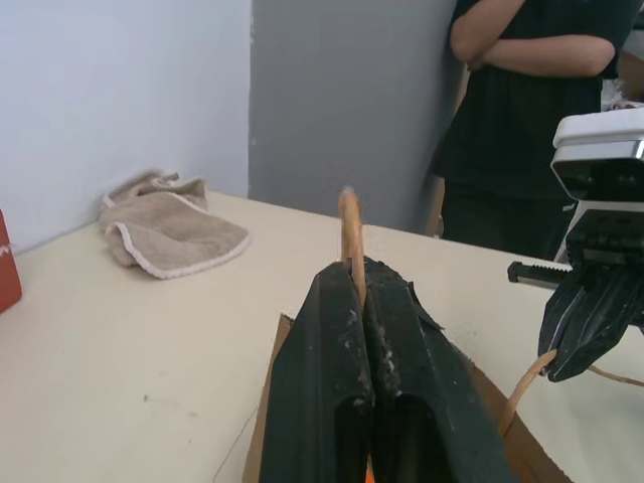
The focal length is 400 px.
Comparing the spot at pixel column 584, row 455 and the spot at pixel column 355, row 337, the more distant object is the spot at pixel column 584, row 455.
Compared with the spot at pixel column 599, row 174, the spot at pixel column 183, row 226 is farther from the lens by 0.459 meters.
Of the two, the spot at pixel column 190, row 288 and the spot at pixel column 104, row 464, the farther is the spot at pixel column 190, row 288.
